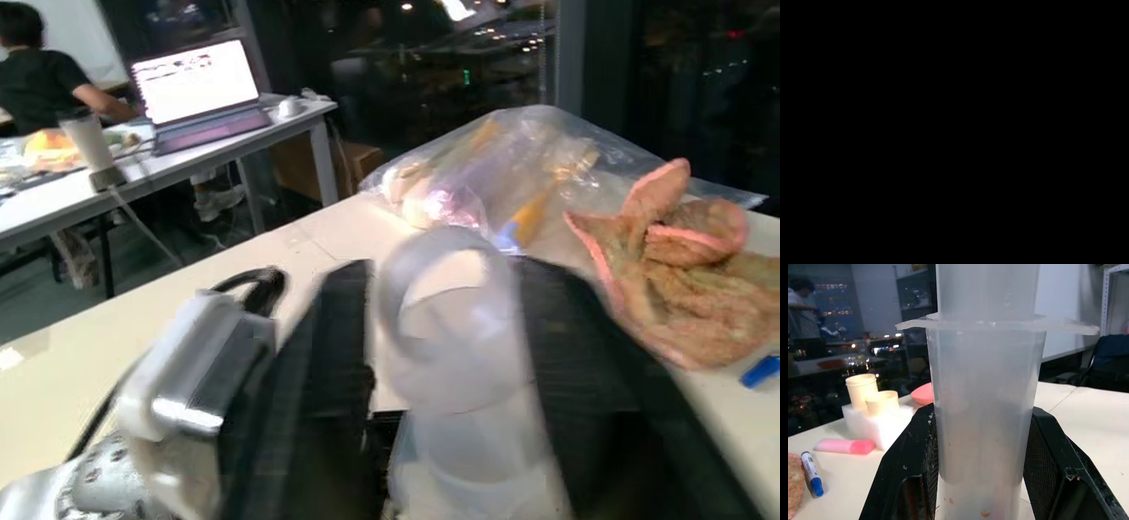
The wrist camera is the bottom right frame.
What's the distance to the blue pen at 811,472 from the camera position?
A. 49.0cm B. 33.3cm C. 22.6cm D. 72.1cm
B
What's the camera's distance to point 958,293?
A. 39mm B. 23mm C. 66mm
C
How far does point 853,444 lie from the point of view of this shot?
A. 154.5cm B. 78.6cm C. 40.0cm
C
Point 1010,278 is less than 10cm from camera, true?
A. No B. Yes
B
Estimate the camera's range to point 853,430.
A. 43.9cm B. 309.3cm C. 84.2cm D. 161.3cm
A
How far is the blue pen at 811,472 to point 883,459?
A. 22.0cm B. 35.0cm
B
